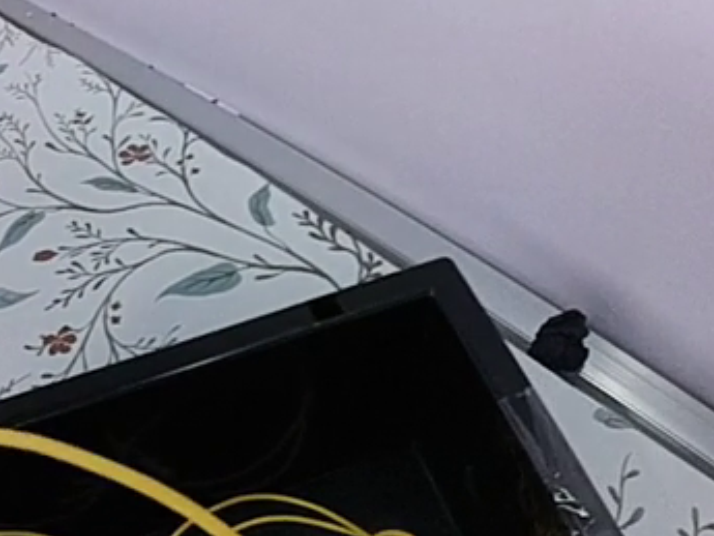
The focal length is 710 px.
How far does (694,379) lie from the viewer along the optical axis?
9.97 inches

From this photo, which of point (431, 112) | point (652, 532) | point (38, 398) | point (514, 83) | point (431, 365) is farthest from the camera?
point (431, 112)

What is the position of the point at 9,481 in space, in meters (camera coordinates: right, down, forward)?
(-0.089, 0.054, 0.160)

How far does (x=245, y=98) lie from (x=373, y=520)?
23.9 centimetres

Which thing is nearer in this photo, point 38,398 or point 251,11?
point 38,398

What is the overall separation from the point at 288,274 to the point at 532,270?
0.328 ft

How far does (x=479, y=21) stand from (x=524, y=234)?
3.52 inches

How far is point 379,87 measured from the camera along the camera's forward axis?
287 mm

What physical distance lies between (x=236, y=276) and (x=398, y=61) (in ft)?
0.347

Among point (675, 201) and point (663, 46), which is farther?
point (675, 201)

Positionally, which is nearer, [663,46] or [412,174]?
[663,46]

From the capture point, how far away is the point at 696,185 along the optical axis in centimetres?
20.6

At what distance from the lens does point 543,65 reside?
22.2 cm

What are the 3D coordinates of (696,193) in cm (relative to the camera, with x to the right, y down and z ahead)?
(10.9, -2.4, 20.8)

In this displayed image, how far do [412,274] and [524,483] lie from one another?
0.056m

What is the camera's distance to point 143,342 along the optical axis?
0.255 metres

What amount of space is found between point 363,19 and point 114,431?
0.608ft

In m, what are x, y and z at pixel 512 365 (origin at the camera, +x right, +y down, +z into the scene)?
(0.035, 0.021, 0.154)

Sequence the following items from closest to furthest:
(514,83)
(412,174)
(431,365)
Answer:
(431,365) → (514,83) → (412,174)

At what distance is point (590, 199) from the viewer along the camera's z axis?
0.794ft

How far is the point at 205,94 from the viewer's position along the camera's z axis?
0.388m

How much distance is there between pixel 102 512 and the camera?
0.608 feet

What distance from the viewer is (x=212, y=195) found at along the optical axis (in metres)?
0.306
